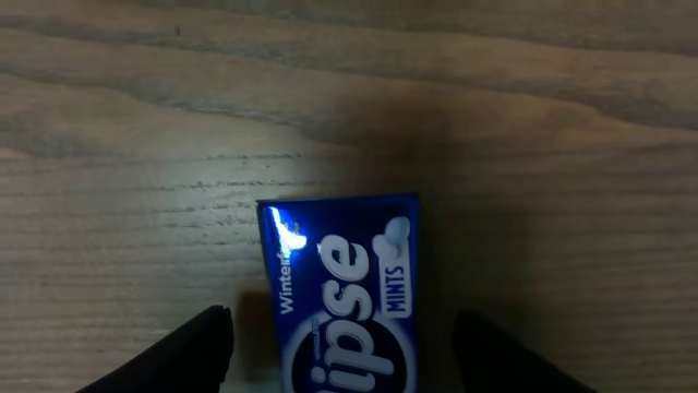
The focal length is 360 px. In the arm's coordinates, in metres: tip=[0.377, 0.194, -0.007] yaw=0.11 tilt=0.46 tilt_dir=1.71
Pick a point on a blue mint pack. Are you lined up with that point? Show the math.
Blue mint pack: at (340, 274)
Spot straight below the gripper: (348, 309)
Gap right in the image ≈ -0.001 m
Gap up in the image ≈ 0.014 m
Image right, in the arm's axes = (cos(yaw), sin(yaw)) = (cos(0.11), sin(0.11)) = (0.994, 0.110)
Image up, in the arm's axes = (-sin(yaw), cos(yaw)) = (-0.110, 0.994)
Move = gap right × image right + gap up × image up = -0.001 × (0.994, 0.110) + 0.014 × (-0.110, 0.994) = (-0.003, 0.014) m
Target = tip + move = (0.377, 0.194) + (-0.003, 0.014) = (0.374, 0.208) m
Distance to move = √((-0.003)² + 0.014²) = 0.014 m
Lined up (within 0.02 m)? 0.014 < 0.02, so yes
